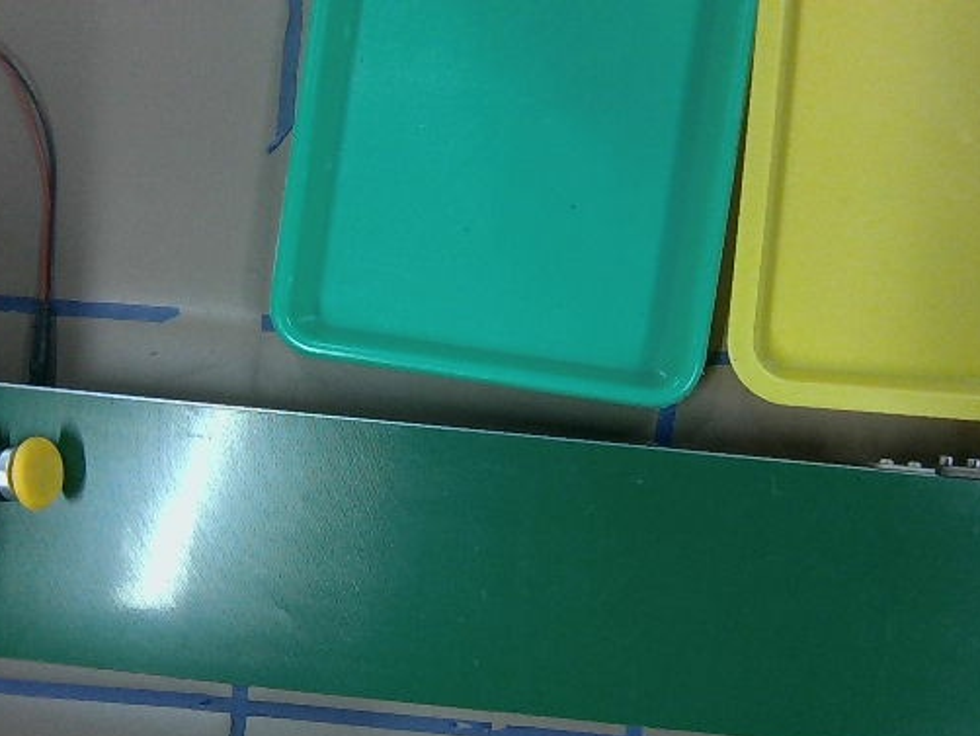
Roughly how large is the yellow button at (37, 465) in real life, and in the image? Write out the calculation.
Actual span ≈ 3.8 cm
Edges: (37, 438), (37, 510)
Apparent span = 510 − 438 = 72 px
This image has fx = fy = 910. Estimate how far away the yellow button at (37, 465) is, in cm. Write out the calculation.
Depth = focal length × actual span / apparent span = 910 × 3.8 / 72 = 48.0 cm
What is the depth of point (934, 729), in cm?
47.7
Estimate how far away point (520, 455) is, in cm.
48.0
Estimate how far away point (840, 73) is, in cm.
52.9
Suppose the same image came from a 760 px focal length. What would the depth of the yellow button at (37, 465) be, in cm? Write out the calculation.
Depth = focal length × actual span / apparent span = 760 × 3.8 / 72 = 40.1 cm
